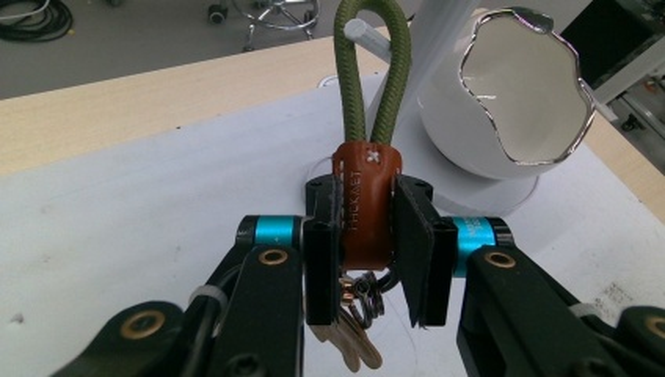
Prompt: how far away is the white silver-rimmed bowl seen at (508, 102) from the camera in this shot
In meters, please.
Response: 0.308 meters

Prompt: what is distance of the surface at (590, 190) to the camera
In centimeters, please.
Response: 35.4 centimeters

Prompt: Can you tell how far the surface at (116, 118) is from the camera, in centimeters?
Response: 27.1 centimeters

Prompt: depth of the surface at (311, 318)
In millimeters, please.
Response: 82 millimeters

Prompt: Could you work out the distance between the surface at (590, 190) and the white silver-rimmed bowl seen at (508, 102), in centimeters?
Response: 14.3 centimeters

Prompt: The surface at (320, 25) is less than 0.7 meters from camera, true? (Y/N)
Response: N

